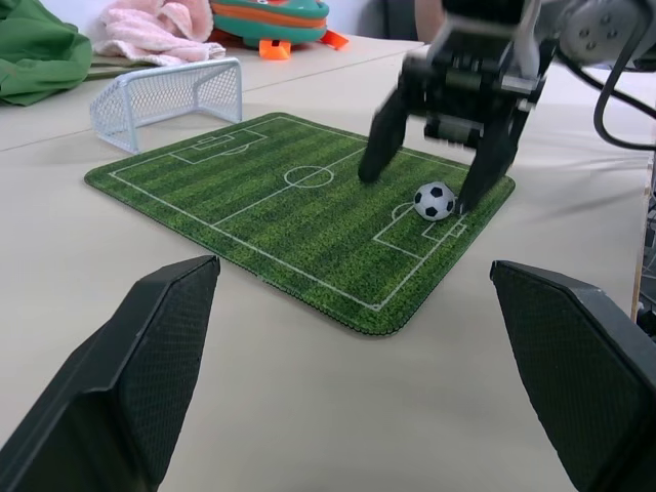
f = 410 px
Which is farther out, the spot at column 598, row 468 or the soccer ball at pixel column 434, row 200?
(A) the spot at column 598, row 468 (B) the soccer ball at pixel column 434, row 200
(B)
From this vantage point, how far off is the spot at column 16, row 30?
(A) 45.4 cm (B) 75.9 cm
(A)
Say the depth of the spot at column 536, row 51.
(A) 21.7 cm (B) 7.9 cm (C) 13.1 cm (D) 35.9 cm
(A)
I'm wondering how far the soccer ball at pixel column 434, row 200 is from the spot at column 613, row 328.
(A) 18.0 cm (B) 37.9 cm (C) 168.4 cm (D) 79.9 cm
(A)
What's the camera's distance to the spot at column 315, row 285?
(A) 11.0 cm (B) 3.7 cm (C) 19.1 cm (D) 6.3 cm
(C)
